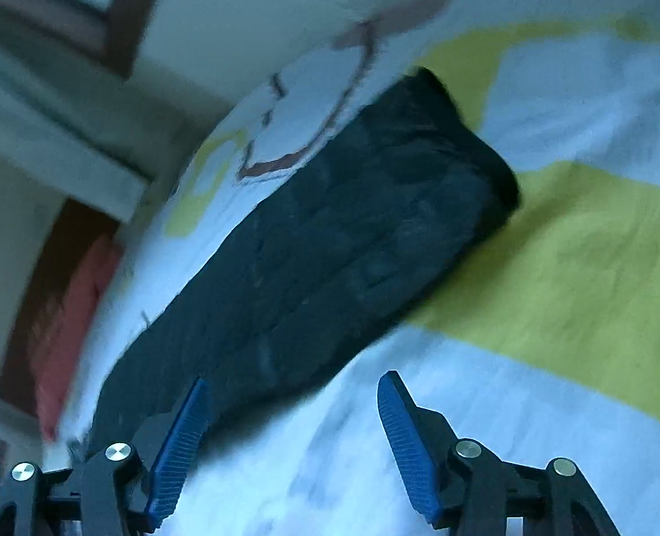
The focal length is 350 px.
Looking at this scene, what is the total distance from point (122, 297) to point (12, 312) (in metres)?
1.339

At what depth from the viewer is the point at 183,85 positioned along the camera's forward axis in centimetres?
66.2

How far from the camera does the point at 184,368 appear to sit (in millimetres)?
244

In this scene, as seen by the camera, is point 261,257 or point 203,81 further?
point 203,81

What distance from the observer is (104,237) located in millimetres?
1252

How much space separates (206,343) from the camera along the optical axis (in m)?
0.239

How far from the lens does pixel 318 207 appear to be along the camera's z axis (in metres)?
0.216

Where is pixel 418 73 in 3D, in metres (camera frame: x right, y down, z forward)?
(0.055, -0.117, 0.185)

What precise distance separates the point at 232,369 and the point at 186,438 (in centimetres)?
11.4

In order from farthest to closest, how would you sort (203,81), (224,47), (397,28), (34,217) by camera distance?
(34,217) > (203,81) > (224,47) > (397,28)

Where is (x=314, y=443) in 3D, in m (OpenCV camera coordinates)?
(-0.006, 0.082, 0.151)

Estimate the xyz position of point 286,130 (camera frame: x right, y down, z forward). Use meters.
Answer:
(-0.047, -0.160, 0.386)

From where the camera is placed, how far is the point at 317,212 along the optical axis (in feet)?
0.703

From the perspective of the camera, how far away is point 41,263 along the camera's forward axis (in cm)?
135.0

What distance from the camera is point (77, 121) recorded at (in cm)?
62.7

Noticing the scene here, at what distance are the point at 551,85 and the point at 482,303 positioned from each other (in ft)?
0.437

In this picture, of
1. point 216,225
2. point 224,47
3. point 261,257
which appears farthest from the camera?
point 224,47

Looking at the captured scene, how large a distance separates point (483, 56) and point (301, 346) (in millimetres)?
226

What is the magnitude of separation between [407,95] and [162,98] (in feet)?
2.623

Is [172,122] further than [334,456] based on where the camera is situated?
Yes

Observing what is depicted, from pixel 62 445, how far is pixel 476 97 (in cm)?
112.5

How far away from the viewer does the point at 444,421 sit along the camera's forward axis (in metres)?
0.086

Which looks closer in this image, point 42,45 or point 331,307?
point 331,307
